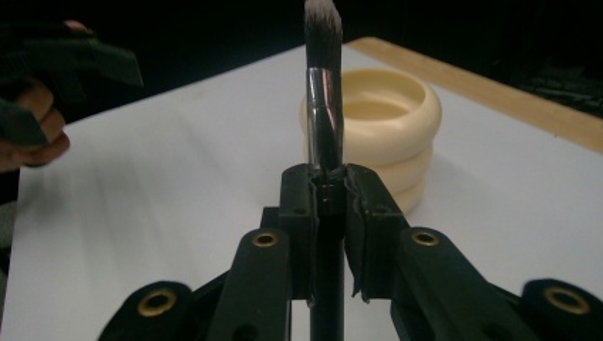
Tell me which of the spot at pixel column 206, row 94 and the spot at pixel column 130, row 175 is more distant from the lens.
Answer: the spot at pixel column 206, row 94
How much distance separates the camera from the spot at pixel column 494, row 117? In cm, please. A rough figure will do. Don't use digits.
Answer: thirty-seven centimetres
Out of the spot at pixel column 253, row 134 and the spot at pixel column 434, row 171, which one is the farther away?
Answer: the spot at pixel column 253, row 134
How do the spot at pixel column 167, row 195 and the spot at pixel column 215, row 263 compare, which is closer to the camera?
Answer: the spot at pixel column 215, row 263
